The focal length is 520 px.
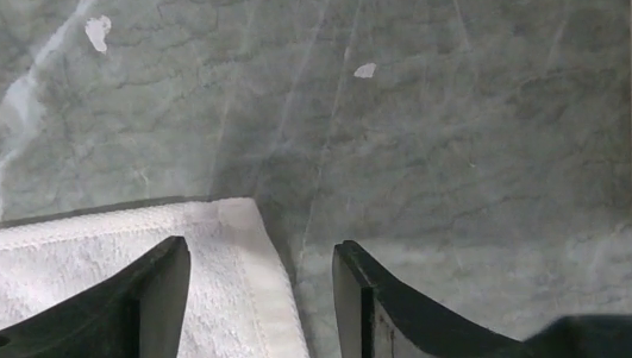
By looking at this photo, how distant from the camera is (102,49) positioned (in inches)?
5.69

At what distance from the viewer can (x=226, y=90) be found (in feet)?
0.486

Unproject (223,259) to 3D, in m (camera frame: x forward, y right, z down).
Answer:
(0.164, -0.030, 0.026)

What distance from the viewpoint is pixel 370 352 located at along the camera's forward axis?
8.8 centimetres

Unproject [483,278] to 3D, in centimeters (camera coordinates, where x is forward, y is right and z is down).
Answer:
(16.5, 5.2, 3.1)

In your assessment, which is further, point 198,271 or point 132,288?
point 198,271

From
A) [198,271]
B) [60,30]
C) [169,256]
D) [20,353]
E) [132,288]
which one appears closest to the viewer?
[20,353]

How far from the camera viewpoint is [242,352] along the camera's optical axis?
0.174 m

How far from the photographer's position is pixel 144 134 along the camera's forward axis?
5.98 inches

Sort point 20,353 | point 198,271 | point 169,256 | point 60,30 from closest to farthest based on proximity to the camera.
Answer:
1. point 20,353
2. point 169,256
3. point 60,30
4. point 198,271

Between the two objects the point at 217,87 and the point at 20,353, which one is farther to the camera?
the point at 217,87

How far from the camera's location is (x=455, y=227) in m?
0.160

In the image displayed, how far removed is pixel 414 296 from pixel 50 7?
12.5 cm

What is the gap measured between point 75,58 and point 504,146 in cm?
12.6

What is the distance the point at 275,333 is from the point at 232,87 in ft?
0.270

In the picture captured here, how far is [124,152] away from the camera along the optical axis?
15.3 cm

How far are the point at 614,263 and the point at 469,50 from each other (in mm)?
80

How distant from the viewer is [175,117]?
150 millimetres

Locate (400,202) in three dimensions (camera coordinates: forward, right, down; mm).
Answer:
(157, 25, 7)

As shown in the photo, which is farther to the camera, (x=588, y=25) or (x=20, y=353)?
(x=588, y=25)

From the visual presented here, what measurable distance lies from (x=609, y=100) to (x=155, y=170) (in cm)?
13.2

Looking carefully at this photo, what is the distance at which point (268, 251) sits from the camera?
16.2 centimetres

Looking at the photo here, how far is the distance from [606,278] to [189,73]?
141 mm
